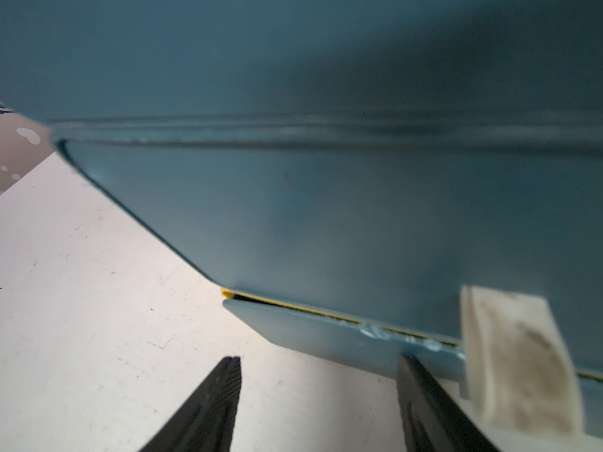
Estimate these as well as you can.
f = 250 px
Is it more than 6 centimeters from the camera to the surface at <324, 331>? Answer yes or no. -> Yes
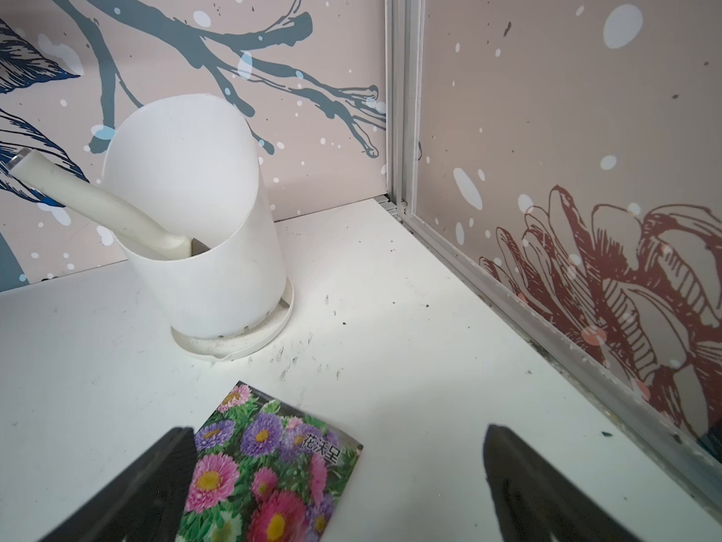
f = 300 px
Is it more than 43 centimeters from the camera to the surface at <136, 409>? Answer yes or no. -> No
